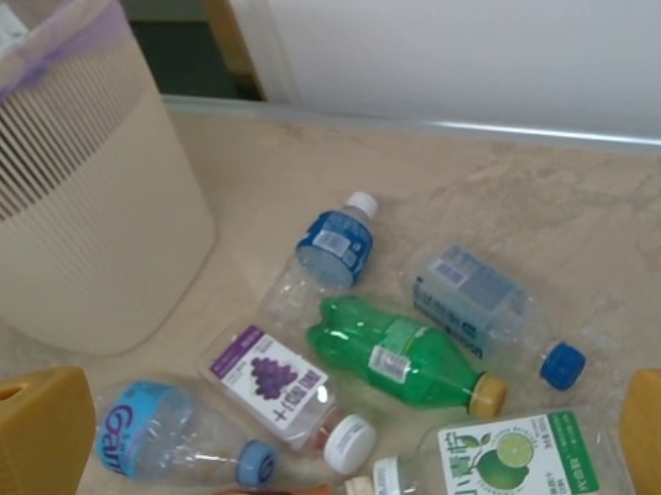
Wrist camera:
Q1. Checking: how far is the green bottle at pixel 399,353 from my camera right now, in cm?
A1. 42.6 centimeters

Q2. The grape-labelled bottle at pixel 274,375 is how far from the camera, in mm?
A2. 457 millimeters

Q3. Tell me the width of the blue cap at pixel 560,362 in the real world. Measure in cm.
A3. 2.5 centimeters

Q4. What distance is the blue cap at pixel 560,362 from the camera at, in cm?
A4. 41.5 centimeters

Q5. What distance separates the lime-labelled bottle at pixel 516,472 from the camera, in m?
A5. 0.366 meters

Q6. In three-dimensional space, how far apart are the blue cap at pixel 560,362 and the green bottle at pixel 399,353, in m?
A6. 0.116 meters

